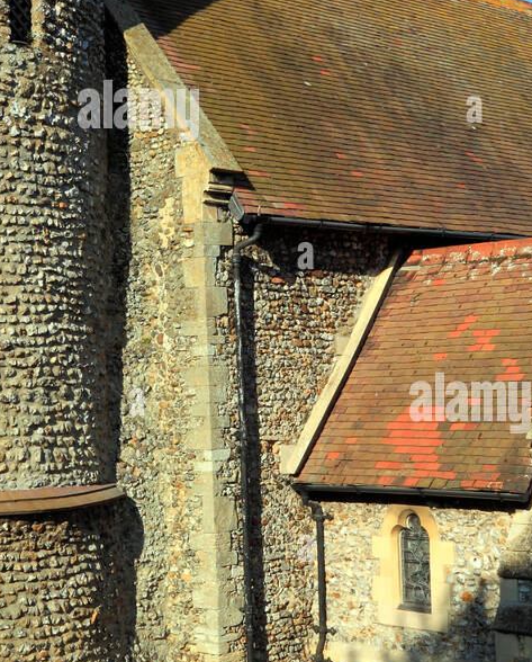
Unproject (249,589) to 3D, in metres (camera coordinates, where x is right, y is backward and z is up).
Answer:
(-0.22, -13.98, -2.91)

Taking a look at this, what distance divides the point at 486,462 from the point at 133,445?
13.2ft

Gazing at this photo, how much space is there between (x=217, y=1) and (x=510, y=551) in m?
9.01

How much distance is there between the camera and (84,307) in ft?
43.7

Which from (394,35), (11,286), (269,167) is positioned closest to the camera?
(11,286)

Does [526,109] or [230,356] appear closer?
[230,356]

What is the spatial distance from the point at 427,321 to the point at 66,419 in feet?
16.1

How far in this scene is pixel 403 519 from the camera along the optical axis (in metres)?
14.0

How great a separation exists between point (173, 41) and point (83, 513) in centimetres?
651

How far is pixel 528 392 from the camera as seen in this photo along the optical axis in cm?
1349

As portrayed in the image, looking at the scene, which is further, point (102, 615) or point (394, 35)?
point (394, 35)

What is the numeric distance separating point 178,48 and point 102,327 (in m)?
4.19

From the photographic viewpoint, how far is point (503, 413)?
1360 centimetres

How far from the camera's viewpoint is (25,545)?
1223 centimetres

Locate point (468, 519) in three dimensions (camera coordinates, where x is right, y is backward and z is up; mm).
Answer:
(2126, -13202, -1965)

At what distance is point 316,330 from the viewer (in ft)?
49.7

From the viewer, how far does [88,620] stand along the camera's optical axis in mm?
12943

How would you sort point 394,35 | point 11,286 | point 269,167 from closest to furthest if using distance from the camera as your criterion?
point 11,286
point 269,167
point 394,35

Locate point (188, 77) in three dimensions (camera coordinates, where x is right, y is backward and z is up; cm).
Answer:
(-100, -1512, 332)

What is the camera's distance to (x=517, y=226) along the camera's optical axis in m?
17.6

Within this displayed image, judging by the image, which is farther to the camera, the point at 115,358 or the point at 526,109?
the point at 526,109

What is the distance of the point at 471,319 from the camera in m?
14.9

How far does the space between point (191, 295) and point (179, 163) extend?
1620 mm
